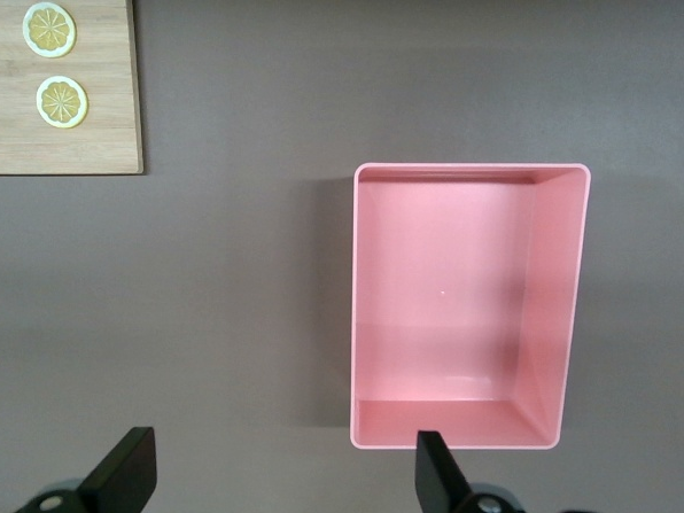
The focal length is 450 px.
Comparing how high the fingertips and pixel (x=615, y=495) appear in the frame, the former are higher.
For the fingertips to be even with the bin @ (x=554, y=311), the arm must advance 33.6 cm.
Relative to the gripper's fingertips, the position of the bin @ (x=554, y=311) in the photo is higher.
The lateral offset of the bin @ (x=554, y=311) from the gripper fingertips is 28.1 cm right.
